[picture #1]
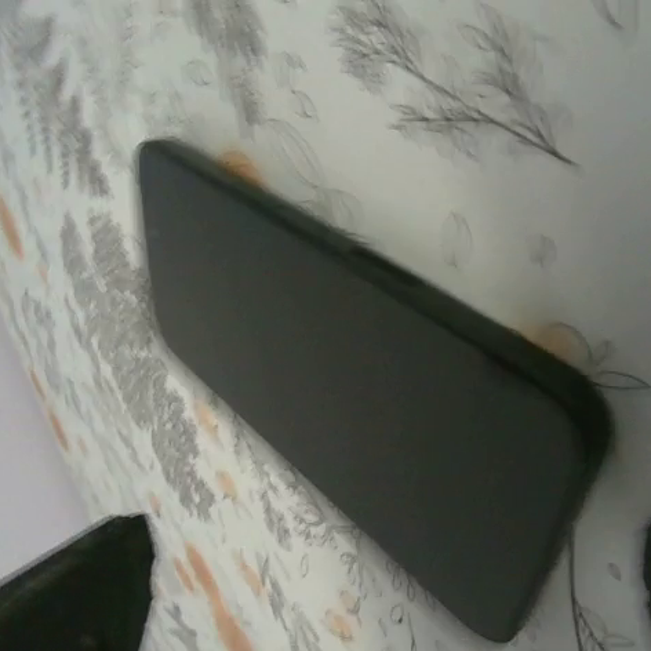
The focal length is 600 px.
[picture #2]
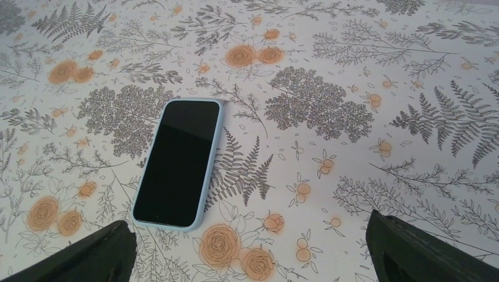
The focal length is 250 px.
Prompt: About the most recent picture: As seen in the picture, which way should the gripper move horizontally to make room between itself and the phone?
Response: Right.

